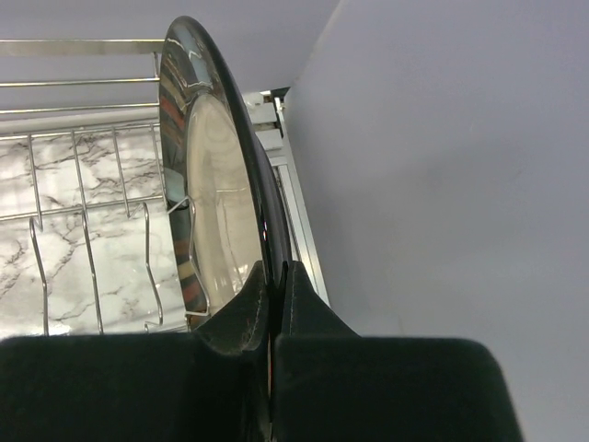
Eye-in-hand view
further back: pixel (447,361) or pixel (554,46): pixel (554,46)
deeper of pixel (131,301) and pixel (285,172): pixel (285,172)
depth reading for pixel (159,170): 32.1cm
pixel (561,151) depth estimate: 14.0cm
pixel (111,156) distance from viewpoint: 31.3cm
